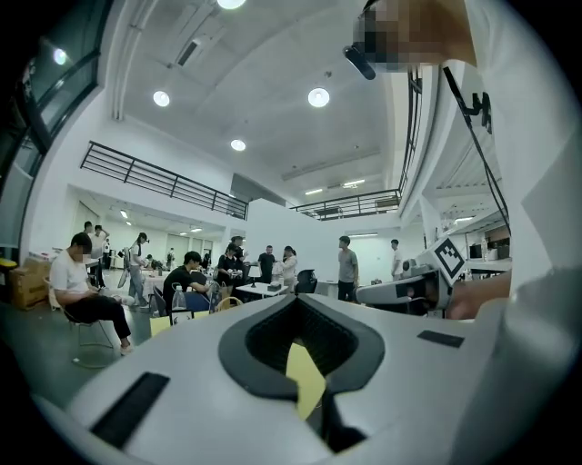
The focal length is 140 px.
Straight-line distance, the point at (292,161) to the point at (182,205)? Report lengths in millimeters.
The distance is about 4623 mm.
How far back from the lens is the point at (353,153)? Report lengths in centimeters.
Estimated at 501 cm.
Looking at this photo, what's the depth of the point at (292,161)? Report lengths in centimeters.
573 cm or so.
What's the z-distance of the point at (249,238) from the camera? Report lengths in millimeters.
4918 mm, roughly.
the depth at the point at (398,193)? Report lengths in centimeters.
Close to 428 cm.
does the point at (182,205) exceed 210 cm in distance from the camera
Yes.
